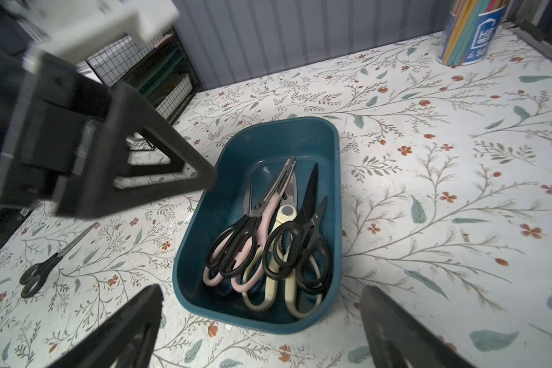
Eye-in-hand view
Prompt: Approach-axis distance from fingertips to the dark teal storage box @ 257,151, please. Answer in cm. No need to be exact. Leave out the unit.
Response: 27

Prompt: With respect to the gripper, is the dark teal storage box @ 257,151 located on the left or on the right?
Response: left

